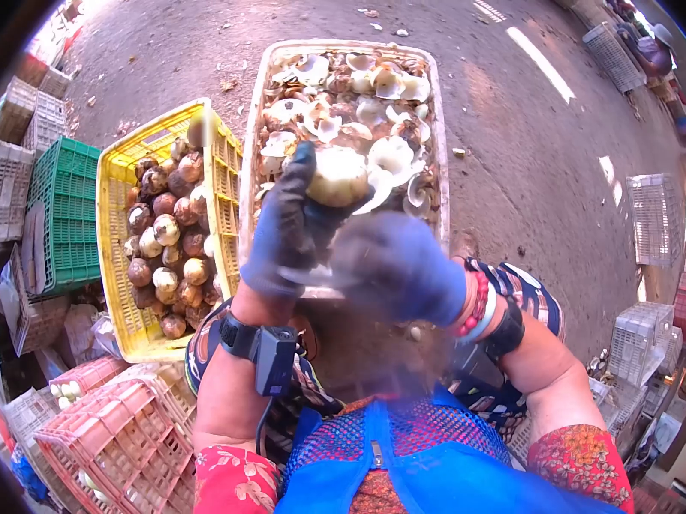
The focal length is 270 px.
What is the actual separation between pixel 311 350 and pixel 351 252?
0.468 m

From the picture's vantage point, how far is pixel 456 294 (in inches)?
8.70

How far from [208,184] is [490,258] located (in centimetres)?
78.5

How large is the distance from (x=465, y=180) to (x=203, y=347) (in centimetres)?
77.7

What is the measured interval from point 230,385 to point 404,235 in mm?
220

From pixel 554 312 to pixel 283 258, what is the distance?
34.7 cm

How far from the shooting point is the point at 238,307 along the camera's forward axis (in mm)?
237

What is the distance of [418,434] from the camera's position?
21.1 centimetres

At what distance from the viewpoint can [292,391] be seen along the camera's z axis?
32.8 cm

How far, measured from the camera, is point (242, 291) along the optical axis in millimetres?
238

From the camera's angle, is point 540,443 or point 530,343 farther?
point 530,343

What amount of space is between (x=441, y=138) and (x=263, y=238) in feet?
1.238

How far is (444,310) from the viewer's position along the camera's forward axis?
22.3 cm

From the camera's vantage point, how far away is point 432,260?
21.1cm

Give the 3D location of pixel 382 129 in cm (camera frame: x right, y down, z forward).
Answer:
(7.0, -23.8, 44.5)

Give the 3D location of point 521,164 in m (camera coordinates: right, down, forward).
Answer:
(0.616, -0.339, 0.733)

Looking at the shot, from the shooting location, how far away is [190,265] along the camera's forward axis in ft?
1.708

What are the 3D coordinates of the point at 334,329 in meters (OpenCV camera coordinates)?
(-0.024, 0.194, 0.692)

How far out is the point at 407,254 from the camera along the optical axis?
0.660ft
